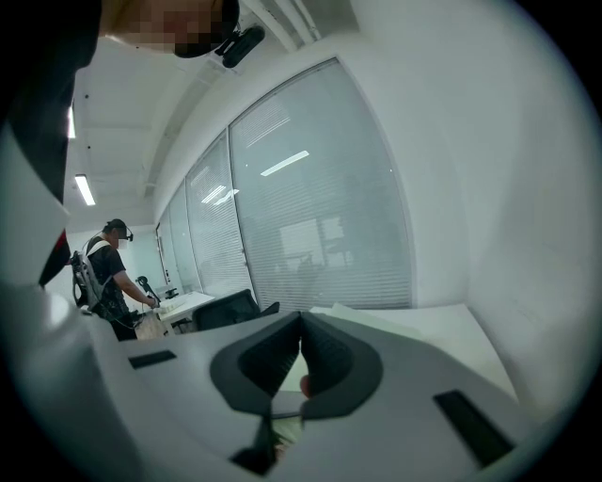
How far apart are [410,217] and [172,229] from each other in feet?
9.975

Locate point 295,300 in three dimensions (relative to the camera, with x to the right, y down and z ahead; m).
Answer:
(-0.042, 0.392, 0.883)

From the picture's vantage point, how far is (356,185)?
2.076 feet

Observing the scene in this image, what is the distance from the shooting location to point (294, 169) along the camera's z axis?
0.771 metres

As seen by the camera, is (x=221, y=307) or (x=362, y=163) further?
(x=362, y=163)

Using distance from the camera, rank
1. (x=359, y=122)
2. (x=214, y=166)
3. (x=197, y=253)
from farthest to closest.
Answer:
(x=197, y=253)
(x=214, y=166)
(x=359, y=122)

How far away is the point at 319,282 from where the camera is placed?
78.7 centimetres

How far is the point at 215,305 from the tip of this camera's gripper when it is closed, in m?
0.583

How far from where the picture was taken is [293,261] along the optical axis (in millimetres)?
853

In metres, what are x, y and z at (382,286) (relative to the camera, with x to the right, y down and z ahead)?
(0.392, 0.226, 0.625)

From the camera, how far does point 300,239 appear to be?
2.654 feet

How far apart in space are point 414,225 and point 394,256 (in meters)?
0.165

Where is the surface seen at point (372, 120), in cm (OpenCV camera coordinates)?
(35.2, -59.6, 53.9)

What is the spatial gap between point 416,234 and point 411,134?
466mm

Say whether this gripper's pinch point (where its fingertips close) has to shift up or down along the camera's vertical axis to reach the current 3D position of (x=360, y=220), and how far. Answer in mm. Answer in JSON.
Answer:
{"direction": "up", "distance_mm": 148}

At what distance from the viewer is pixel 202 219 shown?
1322 millimetres

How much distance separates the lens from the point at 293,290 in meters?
0.881

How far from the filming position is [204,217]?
129.9 cm

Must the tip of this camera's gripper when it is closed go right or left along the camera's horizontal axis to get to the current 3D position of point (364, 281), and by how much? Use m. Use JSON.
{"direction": "right", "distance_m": 0.320}

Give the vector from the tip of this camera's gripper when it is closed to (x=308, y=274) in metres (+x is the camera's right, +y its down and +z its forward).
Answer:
(0.041, 0.145, 0.709)

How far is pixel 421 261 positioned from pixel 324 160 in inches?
26.83

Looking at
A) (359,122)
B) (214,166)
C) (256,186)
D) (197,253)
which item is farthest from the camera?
(197,253)

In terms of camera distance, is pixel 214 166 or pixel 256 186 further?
pixel 214 166

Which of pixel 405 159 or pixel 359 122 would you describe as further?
pixel 359 122

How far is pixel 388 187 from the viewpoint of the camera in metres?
0.566

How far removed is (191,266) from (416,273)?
91.61 inches

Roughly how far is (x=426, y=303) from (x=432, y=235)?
1.043 ft
